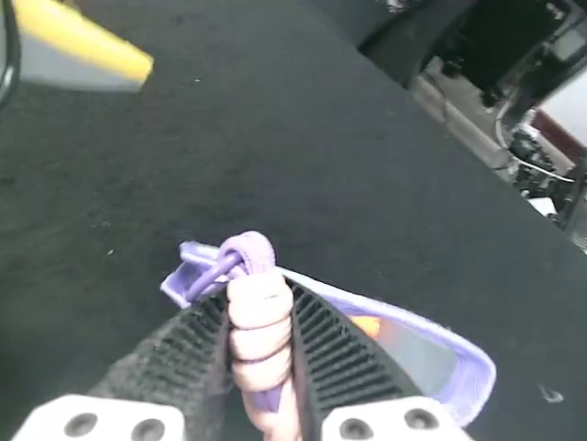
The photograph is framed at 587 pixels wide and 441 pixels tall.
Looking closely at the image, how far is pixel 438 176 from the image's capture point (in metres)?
0.439

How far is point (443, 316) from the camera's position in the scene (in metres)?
0.382

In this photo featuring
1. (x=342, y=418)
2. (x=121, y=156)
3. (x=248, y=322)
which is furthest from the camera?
(x=121, y=156)

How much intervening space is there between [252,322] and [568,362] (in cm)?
41.5

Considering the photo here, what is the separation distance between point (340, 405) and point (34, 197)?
32.5cm

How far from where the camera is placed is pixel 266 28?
453 mm

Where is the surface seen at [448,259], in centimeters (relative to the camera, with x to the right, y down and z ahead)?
(15.6, 4.4, 40.6)

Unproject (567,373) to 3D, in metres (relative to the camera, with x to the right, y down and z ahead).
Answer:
(0.265, 0.151, 0.395)

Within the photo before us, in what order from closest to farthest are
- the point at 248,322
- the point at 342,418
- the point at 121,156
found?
the point at 342,418
the point at 248,322
the point at 121,156

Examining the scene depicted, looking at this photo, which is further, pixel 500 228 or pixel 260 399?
pixel 500 228

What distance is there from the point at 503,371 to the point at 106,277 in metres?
0.351

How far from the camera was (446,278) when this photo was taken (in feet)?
1.305

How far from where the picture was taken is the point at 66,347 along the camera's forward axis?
0.975 ft

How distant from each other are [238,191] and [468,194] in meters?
0.244

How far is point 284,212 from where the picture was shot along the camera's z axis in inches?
14.95

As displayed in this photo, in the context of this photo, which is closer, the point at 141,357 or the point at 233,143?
the point at 141,357

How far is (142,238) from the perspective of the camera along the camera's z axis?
1.115 feet

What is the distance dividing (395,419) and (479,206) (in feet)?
1.343

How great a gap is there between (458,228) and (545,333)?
0.129 metres

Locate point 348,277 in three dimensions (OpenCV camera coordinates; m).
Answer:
(0.054, 0.056, 0.372)

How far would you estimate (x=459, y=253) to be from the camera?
412 mm

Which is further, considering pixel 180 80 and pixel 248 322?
pixel 180 80

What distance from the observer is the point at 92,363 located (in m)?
0.298
